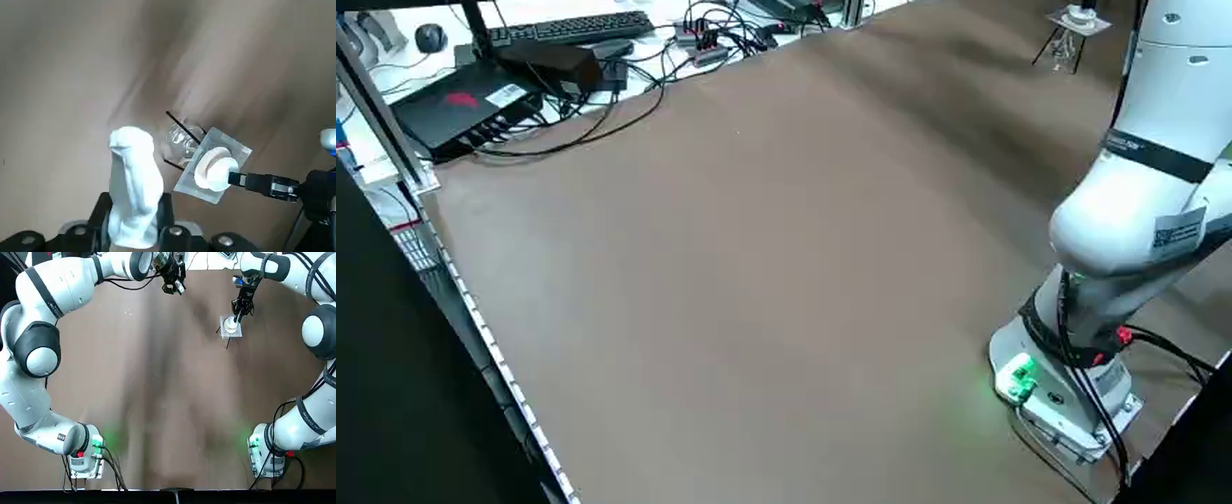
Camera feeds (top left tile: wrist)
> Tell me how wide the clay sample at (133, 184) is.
2.7 cm, roughly.
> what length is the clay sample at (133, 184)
around 6.0 cm
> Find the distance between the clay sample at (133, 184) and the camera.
Somewhere near 13.5 cm.
